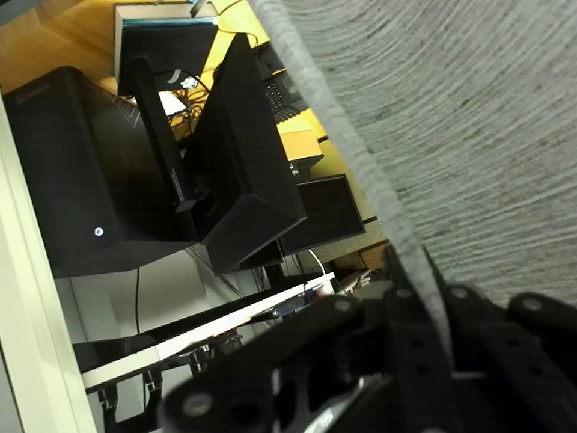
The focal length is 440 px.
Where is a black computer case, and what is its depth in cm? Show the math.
Position in the image: (113, 227)
Edges: (66, 66), (129, 269)
Span in the image = √((129 - 66)² + (269 - 66)²) = 213 px
Physical span ≈ 53.0 cm
Distance from the camera = focal length · physical span / span in the image = 440 · 53.0 / 213 = 109.5 cm
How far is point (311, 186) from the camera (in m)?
2.17
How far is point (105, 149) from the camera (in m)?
1.08
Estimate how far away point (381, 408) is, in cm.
8.6
